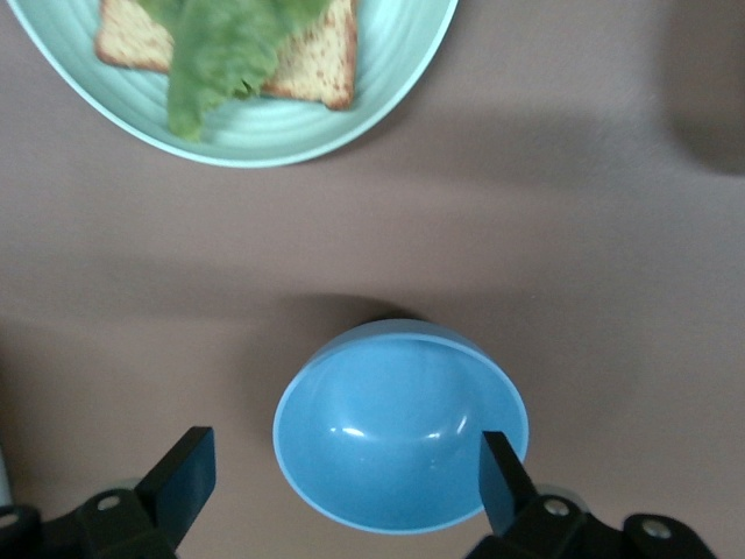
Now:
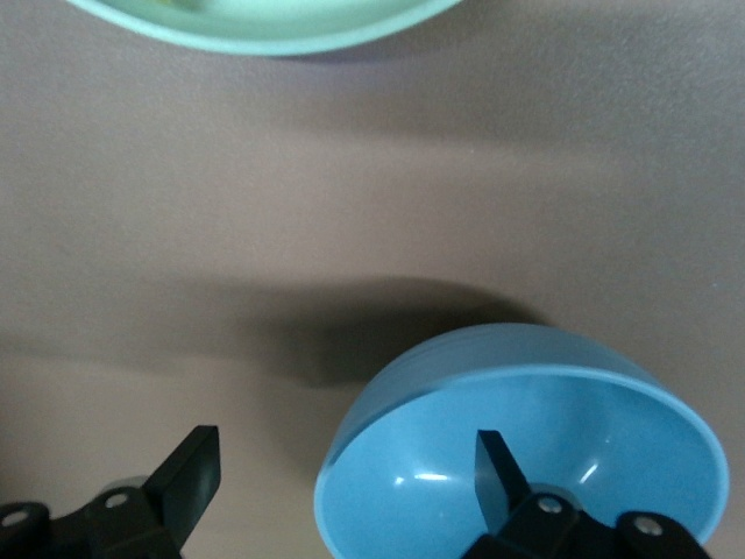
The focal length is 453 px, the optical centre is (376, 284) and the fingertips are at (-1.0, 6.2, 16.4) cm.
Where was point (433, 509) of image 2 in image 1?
[355, 455]
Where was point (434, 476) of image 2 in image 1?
[358, 433]
